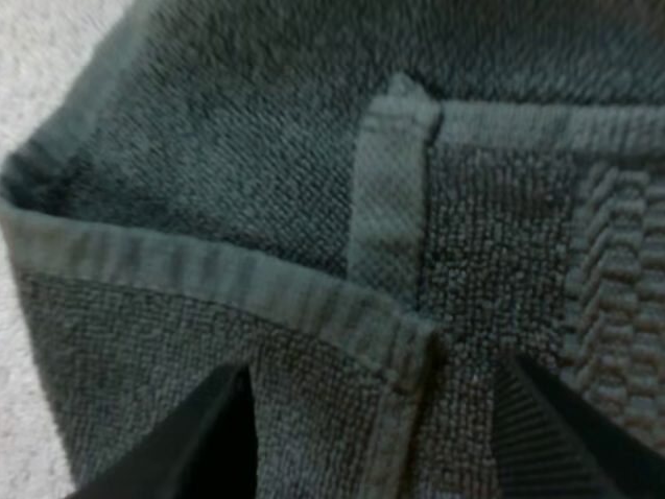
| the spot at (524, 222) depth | 14.3 centimetres |
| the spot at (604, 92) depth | 13.7 centimetres |
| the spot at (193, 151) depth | 17.6 centimetres |
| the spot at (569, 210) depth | 14.0 centimetres |
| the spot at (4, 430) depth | 21.5 centimetres |
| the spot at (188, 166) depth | 17.7 centimetres |
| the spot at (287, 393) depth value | 17.4 centimetres |
